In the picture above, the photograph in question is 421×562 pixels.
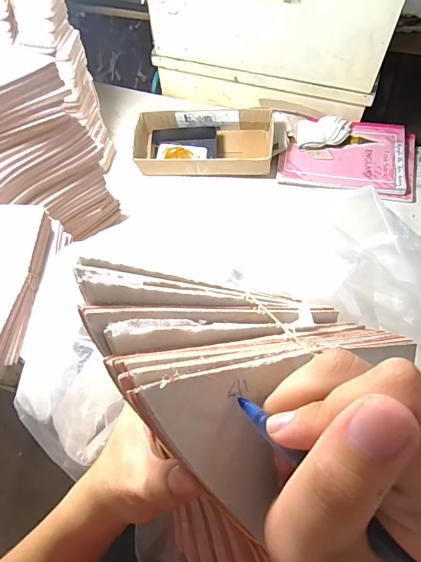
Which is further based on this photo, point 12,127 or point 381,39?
point 381,39

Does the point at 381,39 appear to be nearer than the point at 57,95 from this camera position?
No

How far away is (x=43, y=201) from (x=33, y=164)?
0.210 feet

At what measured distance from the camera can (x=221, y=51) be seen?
0.786 meters

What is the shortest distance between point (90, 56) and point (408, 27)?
3.140 ft

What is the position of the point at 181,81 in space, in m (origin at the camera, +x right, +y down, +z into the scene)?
(-0.067, -0.456, 0.881)

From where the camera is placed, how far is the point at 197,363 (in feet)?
0.504

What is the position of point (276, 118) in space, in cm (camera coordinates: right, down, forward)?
(13.9, -34.1, 80.8)

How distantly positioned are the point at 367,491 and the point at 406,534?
24 millimetres

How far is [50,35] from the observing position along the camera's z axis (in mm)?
570

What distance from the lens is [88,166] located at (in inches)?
23.53

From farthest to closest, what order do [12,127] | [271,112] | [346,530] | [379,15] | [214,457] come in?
[271,112]
[379,15]
[12,127]
[214,457]
[346,530]

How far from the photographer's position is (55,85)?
1.551 ft

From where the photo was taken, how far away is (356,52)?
2.304 ft

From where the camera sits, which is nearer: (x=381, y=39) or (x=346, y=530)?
(x=346, y=530)

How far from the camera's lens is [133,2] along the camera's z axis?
0.885 m

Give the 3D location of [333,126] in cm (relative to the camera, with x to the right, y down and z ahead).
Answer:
(25.4, -31.8, 79.1)

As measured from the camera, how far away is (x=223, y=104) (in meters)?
0.885

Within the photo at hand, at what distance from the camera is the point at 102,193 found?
654 millimetres

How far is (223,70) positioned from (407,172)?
1.440ft

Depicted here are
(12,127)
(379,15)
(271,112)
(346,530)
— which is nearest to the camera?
(346,530)

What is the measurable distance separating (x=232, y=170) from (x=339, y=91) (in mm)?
269
